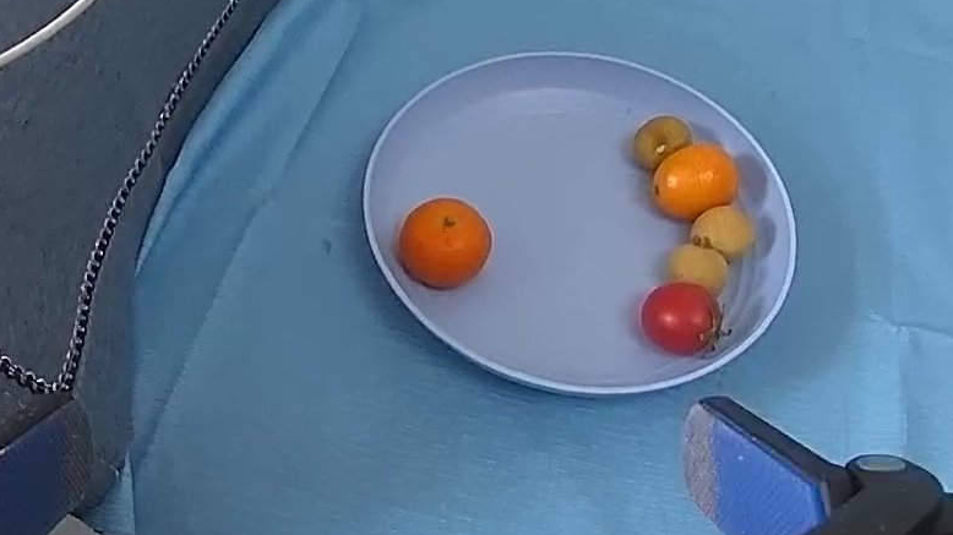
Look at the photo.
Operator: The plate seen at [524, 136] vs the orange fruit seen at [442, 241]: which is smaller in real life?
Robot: The orange fruit
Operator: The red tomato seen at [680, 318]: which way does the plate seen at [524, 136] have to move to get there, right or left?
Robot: Right
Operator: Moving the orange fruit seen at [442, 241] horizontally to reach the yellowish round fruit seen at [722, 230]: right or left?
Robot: Right
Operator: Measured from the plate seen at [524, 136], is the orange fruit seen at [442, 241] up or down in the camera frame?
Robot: Down
